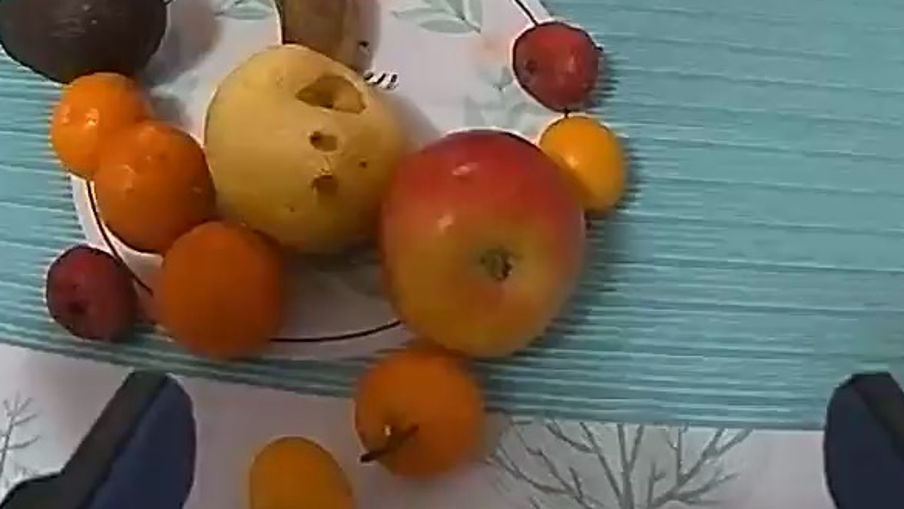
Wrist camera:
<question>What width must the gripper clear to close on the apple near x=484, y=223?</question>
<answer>Approximately 6.0 centimetres.</answer>
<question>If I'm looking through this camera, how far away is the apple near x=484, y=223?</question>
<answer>Estimated at 27.1 centimetres.</answer>
